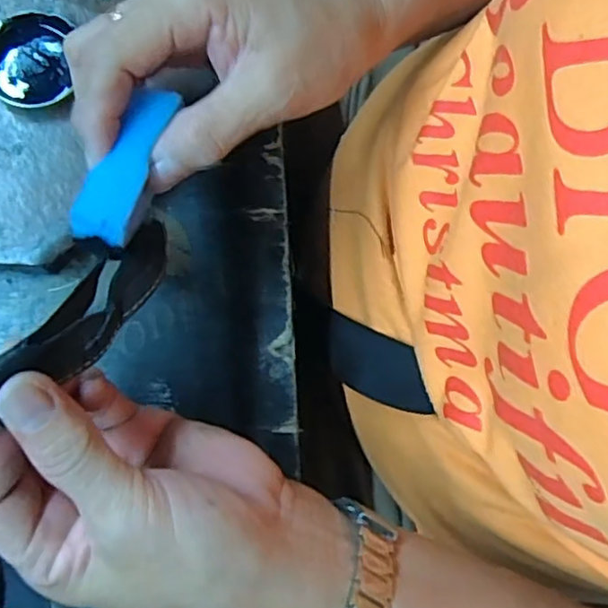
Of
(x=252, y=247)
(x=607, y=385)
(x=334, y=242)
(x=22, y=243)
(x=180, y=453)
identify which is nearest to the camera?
(x=607, y=385)

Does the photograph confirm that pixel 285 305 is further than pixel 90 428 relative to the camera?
Yes

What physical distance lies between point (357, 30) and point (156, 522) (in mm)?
185

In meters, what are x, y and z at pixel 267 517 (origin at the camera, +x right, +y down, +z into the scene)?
(-0.013, 0.072, 0.225)

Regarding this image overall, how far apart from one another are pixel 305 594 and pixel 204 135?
0.530 ft

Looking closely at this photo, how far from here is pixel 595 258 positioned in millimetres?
187

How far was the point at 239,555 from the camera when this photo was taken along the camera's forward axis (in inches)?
8.25

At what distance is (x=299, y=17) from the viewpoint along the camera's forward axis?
0.689 feet

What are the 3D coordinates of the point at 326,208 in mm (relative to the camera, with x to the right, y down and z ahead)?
(13, -58, 360)

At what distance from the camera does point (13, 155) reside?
28.2cm

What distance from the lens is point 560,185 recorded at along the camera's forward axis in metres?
0.195

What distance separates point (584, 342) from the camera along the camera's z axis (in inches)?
7.44

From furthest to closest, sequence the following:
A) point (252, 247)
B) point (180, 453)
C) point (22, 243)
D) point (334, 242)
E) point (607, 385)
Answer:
point (334, 242), point (252, 247), point (22, 243), point (180, 453), point (607, 385)

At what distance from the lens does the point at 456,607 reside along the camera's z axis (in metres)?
0.251

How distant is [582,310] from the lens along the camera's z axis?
0.620 ft

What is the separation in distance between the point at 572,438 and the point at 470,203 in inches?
3.59

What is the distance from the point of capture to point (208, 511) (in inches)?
8.14

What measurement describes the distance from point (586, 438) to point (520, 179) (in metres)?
0.086

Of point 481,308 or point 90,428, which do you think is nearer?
point 90,428

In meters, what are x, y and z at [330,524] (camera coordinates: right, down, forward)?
(0.009, 0.081, 0.247)

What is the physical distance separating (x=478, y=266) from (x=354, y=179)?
0.112 m

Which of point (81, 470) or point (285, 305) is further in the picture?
point (285, 305)

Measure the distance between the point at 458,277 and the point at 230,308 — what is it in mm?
111
